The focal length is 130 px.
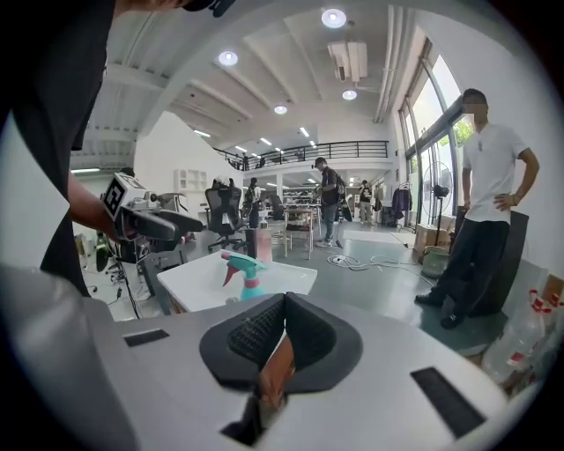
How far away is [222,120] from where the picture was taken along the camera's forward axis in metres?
6.293

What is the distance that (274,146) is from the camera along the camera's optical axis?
7.102m

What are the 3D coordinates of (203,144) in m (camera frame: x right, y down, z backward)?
(-2.844, -2.908, -3.845)

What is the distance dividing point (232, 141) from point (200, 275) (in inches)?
386.26

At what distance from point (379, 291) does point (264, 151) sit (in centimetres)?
845.2

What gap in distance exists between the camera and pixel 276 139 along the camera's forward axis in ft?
22.573

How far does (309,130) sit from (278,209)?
18.995 ft

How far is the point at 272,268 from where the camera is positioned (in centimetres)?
61.1

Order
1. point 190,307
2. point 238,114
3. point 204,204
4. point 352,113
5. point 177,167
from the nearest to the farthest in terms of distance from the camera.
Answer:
point 190,307 < point 177,167 < point 204,204 < point 352,113 < point 238,114

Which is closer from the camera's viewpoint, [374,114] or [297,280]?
[297,280]

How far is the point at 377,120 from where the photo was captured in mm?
4501

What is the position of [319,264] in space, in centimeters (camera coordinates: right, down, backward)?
(48.3, 52.1, -173.9)

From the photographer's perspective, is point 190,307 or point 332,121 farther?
point 332,121

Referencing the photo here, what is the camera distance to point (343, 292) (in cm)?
116.0

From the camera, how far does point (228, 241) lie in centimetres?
228.2

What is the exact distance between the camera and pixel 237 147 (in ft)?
25.749

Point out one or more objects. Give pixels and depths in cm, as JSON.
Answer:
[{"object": "bottle", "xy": [250, 282], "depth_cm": 25.2}]

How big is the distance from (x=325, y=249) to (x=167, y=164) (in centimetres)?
462.7
